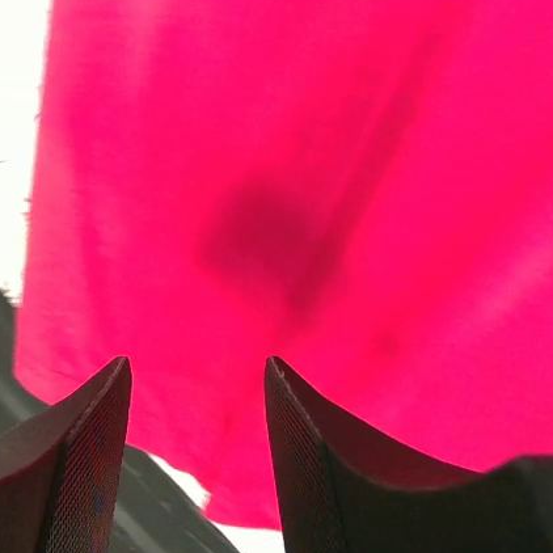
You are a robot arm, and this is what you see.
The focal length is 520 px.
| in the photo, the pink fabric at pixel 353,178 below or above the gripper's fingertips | above |
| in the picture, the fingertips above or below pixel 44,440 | above |
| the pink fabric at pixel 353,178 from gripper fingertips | 7.2 cm |
